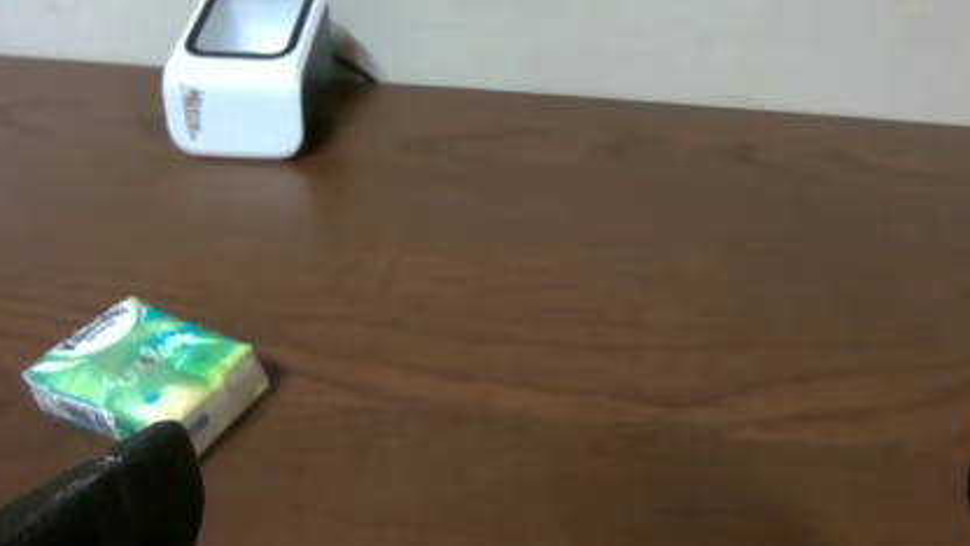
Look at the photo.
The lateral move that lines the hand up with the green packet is 164 mm left.
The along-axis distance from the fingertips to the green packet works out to 163 mm.
